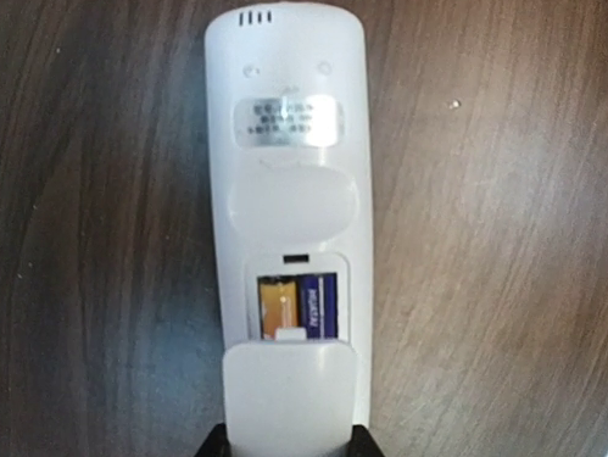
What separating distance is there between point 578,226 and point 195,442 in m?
0.17

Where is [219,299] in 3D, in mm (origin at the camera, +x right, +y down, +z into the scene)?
(-25, 21, 117)

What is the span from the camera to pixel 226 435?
0.266 ft

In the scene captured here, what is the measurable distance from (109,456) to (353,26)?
17.8cm

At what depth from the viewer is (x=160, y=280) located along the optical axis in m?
0.13

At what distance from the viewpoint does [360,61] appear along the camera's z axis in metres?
0.10

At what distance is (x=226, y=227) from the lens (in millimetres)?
107

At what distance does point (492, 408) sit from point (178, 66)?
17.0cm

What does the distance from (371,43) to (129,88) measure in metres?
0.08

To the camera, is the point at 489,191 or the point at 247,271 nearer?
the point at 247,271

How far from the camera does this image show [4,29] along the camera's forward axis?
0.11m

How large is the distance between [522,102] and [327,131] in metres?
0.08

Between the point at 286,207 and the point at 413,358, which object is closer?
the point at 286,207

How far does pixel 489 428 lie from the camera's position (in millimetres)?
145

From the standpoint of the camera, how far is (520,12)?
4.63 inches

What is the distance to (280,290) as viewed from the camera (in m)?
0.11

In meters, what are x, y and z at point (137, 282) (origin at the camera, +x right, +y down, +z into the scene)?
(-0.054, 0.018, 0.125)

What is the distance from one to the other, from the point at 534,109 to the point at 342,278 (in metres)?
0.09

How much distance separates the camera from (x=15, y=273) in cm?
12.2

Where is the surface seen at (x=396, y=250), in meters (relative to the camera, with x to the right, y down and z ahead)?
(0.030, 0.007, 0.129)

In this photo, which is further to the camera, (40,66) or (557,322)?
(557,322)
